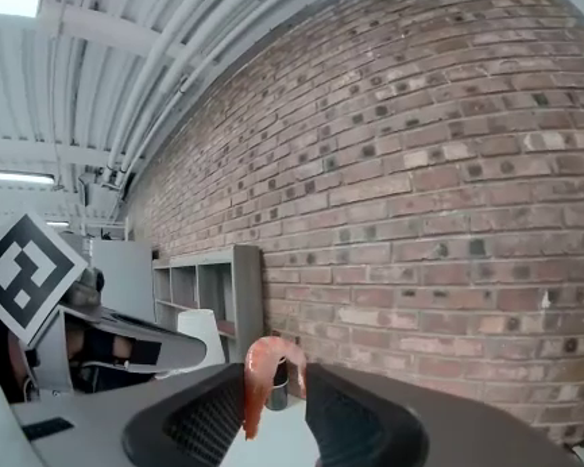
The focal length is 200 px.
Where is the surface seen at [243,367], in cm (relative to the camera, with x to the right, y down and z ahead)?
(-2.6, 7.4, 9.6)

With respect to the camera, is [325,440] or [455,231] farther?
[455,231]

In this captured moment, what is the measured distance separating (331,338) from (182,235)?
3.679 ft

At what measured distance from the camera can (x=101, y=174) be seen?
239.6 centimetres

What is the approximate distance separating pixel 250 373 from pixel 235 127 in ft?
3.612

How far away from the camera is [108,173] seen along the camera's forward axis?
193.3cm

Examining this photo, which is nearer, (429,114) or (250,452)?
(250,452)

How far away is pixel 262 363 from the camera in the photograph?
0.102 metres

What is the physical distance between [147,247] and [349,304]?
1.634 meters

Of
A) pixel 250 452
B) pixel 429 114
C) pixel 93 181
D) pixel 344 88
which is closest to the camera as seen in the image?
pixel 250 452

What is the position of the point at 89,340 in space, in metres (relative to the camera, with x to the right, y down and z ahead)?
(-0.134, 0.066, 0.086)

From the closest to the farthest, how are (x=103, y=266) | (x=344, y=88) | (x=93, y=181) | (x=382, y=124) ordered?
(x=382, y=124)
(x=344, y=88)
(x=103, y=266)
(x=93, y=181)

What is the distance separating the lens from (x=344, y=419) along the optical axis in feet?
0.222

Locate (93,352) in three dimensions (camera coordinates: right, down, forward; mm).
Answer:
(-134, 76, 87)

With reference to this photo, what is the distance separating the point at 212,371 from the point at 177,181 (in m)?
1.586

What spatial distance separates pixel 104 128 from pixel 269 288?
263.5cm

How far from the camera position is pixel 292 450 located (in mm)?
354

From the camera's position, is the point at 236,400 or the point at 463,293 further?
the point at 463,293

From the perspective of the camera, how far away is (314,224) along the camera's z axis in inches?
25.50

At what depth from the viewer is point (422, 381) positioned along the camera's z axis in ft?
1.290

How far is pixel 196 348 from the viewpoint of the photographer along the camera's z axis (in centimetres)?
15.2

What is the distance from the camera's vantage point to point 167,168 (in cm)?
154.7

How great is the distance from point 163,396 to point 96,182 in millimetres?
3715
